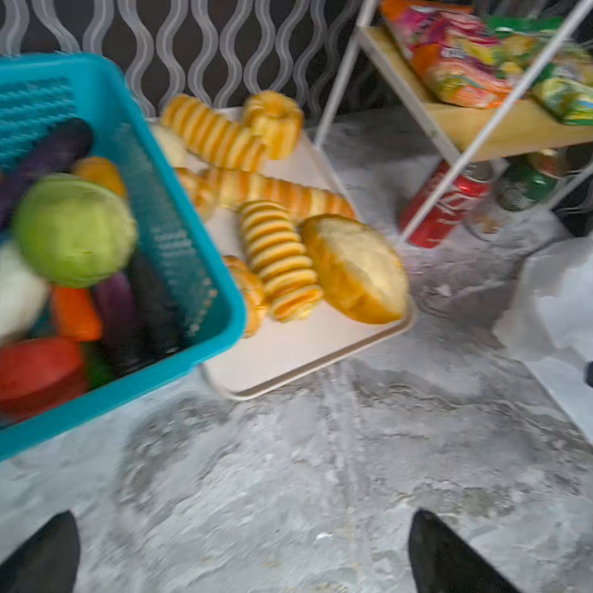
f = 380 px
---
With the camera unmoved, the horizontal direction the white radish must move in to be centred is right.
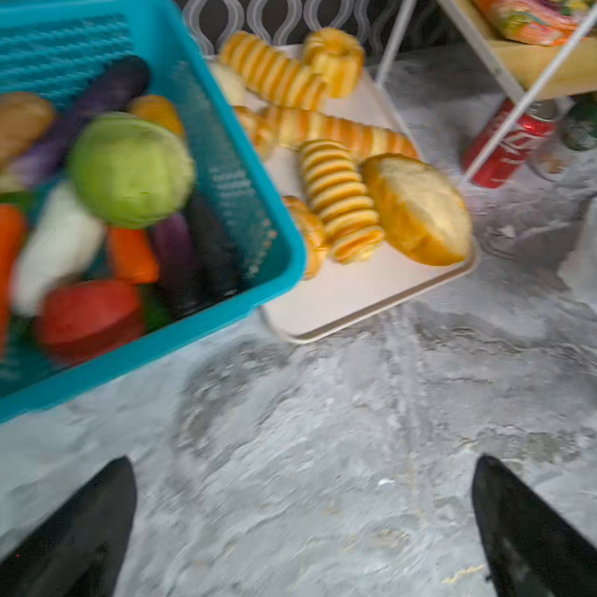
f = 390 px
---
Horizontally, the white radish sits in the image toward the left.
